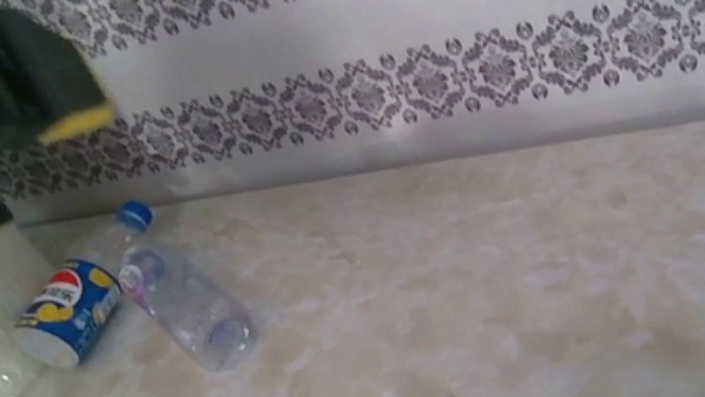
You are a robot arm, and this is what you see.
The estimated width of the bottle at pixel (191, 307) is 6.0 centimetres.
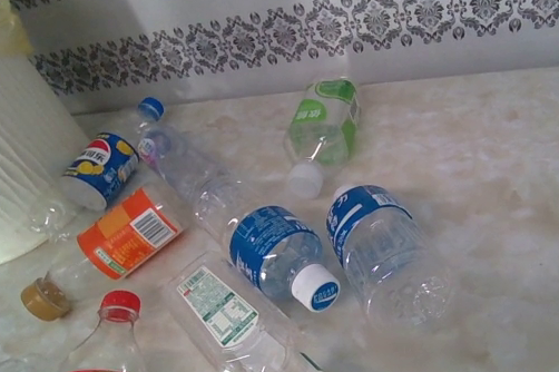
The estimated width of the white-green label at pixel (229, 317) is 2.8 centimetres.
